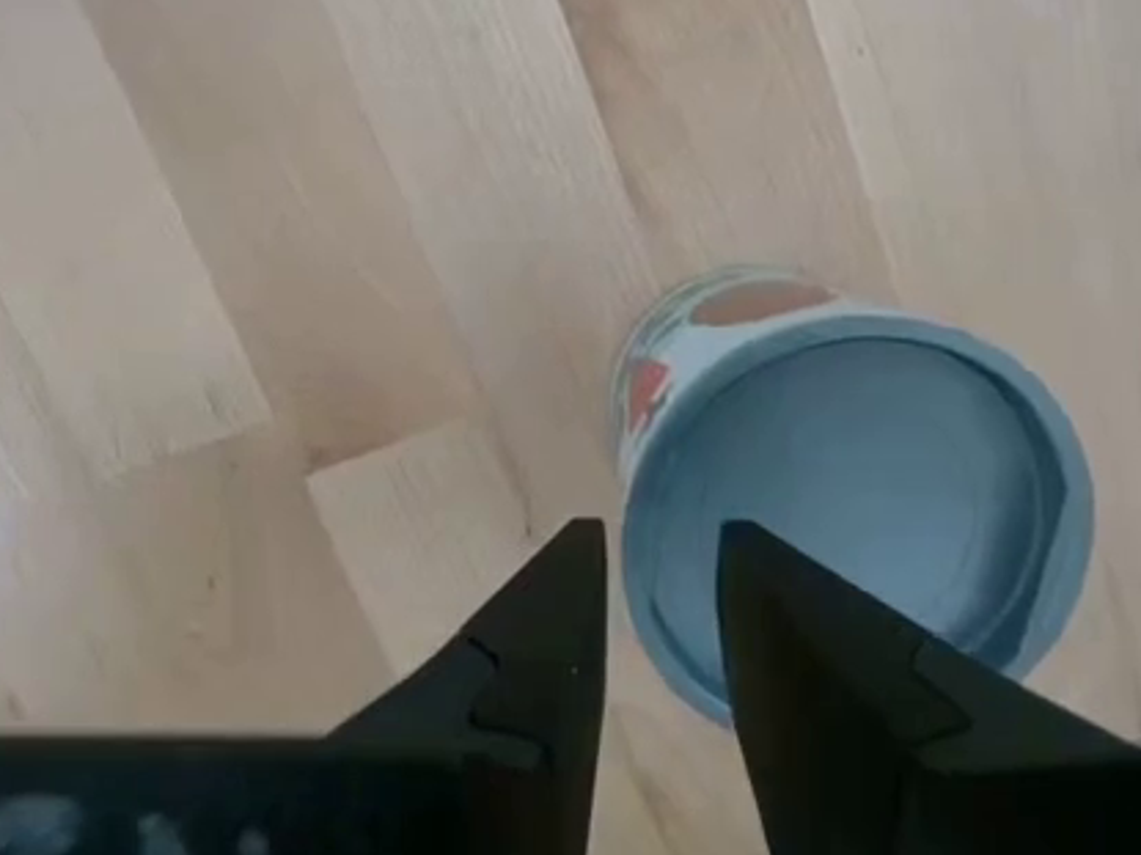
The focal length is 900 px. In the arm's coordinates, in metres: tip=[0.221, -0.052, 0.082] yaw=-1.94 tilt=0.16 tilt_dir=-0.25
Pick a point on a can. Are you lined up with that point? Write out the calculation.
Can: pixel (853, 493)
Spot straight below the gripper: (653, 532)
Offset right in the image ≈ 0.029 m
Offset up in the image ≈ 0.005 m
Image right, in the arm's axes = (cos(yaw), sin(yaw)) = (cos(-1.94), sin(-1.94)) = (-0.361, -0.933)
Image up, in the arm's axes = (-sin(yaw), cos(yaw)) = (0.933, -0.361)
Move = offset right · image right + offset up · image up = 0.029 · (-0.361, -0.933) + 0.005 · (0.933, -0.361) = (-0.006, -0.029) m
New position = tip + move = (0.221, -0.052) + (-0.006, -0.029) = (0.215, -0.081) m
Length of the move = √((-0.006)² + (-0.029)²) = 0.030 m
Lined up (within 0.02 m)? 0.030 ≥ 0.02, so no
